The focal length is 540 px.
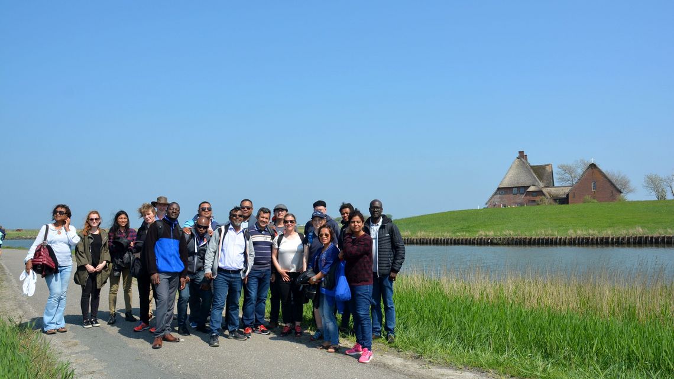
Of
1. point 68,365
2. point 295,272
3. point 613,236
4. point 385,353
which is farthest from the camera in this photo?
point 613,236

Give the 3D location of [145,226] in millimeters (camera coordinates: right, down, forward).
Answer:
(-3414, 665, 9633)

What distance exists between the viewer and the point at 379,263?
8438mm

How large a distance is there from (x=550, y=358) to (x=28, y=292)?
8.19m

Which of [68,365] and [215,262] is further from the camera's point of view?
[215,262]

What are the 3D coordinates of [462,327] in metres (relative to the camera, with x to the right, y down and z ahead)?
(1.98, 2.18, 8.50)

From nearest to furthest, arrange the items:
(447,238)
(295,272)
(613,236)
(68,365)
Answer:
(68,365)
(295,272)
(613,236)
(447,238)

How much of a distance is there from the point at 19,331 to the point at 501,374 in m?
7.19

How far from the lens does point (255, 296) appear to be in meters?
8.83

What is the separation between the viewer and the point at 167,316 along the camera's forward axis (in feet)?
27.0

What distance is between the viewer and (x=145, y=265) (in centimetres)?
896

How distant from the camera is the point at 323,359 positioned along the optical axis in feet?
23.5

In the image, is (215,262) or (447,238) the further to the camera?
(447,238)

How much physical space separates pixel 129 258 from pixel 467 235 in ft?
165

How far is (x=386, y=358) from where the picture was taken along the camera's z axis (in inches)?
289

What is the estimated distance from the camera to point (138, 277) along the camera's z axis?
9094 millimetres

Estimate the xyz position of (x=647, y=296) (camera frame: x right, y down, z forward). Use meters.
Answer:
(6.38, 2.20, 11.09)

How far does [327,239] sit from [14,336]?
4.43 m

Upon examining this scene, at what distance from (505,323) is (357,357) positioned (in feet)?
8.65

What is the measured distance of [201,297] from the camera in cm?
920

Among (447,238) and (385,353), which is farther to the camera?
(447,238)

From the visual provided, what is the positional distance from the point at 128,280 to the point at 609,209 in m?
65.4

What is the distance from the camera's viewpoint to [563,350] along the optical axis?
24.6 feet
